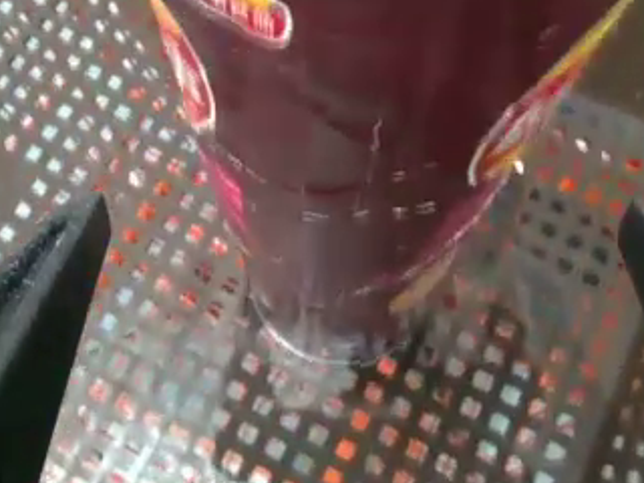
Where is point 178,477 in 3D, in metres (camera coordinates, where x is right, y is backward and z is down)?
(-0.054, -0.251, 0.089)

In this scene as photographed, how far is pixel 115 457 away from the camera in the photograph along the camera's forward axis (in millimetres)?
251

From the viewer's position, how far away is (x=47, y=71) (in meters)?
0.297

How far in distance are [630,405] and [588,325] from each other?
0.113 ft

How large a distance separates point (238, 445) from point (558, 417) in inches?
4.85

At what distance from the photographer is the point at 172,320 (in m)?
0.267

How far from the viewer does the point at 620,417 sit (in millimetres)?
251

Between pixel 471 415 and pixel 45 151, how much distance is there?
0.208 meters

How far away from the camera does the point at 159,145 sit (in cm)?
28.9

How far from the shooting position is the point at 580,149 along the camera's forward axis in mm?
298

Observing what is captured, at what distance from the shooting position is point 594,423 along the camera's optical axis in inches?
10.04

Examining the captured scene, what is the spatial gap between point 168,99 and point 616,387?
8.62 inches

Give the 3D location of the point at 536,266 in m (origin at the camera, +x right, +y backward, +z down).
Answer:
(0.089, -0.278, 0.010)

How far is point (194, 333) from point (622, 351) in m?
0.169

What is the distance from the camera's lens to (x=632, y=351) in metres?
0.262

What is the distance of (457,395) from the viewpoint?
26.2 cm

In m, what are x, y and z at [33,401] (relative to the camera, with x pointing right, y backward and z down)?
(-0.041, -0.094, 0.023)

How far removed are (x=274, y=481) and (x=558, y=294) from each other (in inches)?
5.33
